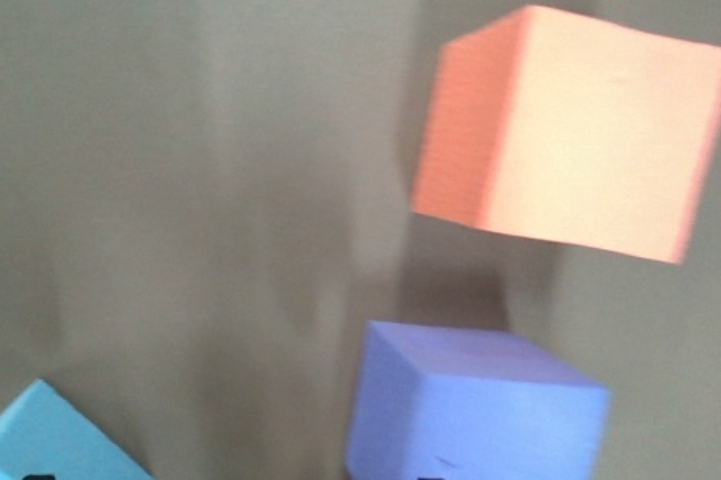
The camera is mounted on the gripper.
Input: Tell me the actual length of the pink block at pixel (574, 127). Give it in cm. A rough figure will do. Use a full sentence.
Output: The maximum extent of the pink block at pixel (574, 127) is roughly 8 centimetres.
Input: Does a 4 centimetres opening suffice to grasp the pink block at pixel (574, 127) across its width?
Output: No.
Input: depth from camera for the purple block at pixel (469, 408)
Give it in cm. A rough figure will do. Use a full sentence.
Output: The purple block at pixel (469, 408) has a depth from the camera of 18 centimetres.
